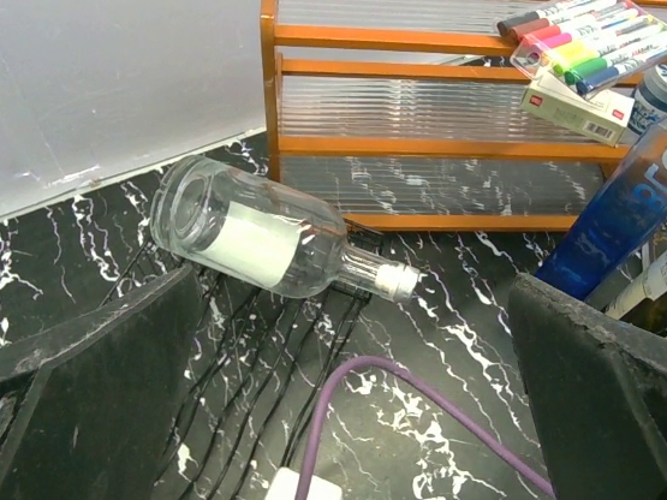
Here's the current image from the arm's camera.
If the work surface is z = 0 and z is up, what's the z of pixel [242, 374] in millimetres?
0
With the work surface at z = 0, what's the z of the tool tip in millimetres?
422
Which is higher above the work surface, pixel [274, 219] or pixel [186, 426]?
pixel [274, 219]
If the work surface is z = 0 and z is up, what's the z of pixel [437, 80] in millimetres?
158
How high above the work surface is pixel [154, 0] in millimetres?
208
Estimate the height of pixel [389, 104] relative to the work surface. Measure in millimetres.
150
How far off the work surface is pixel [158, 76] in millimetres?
114
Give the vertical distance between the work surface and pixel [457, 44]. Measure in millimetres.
292
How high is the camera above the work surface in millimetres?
554
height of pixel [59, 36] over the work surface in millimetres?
193
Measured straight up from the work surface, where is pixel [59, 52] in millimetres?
176
